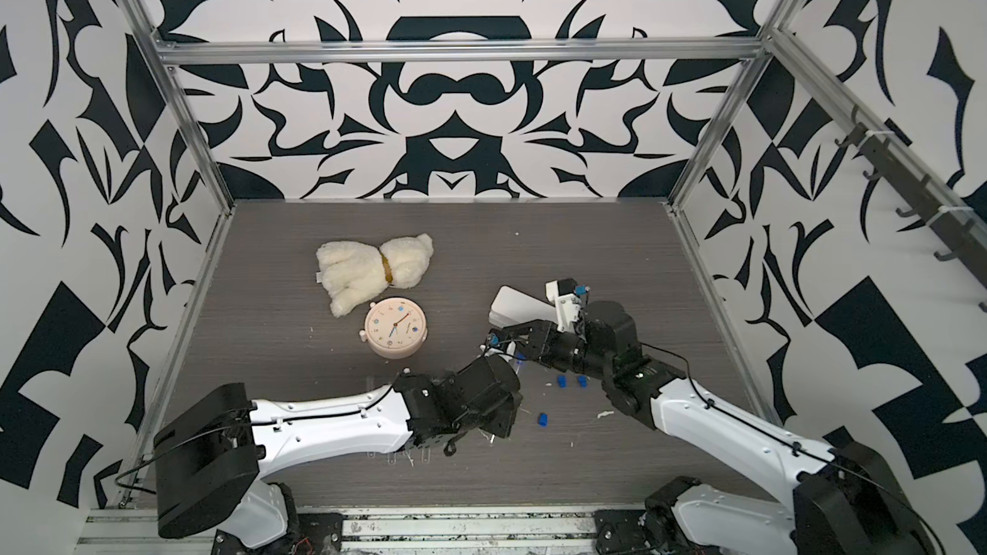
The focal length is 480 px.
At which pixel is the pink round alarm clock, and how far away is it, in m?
(395, 327), 0.967 m
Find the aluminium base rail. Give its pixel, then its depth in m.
(536, 543), 0.756 m
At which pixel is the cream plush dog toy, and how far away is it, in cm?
(351, 273), 96.4 cm
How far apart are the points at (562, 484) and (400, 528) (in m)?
0.281
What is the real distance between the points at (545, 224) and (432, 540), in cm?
77.9
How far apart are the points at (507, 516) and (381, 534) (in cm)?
20.8
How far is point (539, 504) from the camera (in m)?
0.795
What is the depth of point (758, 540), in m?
0.530
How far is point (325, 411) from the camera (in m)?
0.496
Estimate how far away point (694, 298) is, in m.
1.078
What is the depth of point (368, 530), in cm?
76.9
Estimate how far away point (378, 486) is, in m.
0.809
